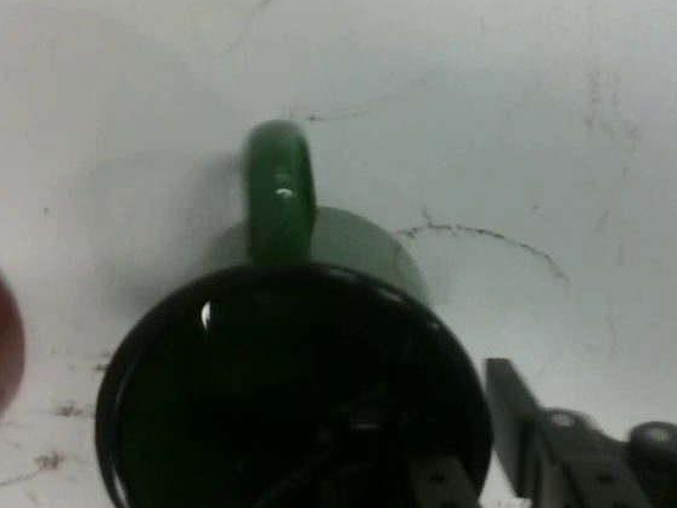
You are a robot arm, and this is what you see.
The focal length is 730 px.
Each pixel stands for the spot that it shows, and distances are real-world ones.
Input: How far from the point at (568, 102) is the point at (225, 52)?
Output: 10.4cm.
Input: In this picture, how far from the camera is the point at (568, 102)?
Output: 22.5cm.
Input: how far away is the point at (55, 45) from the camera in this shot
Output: 22.2cm.
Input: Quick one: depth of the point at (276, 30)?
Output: 21.9cm.
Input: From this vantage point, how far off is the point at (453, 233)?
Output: 24.0cm.
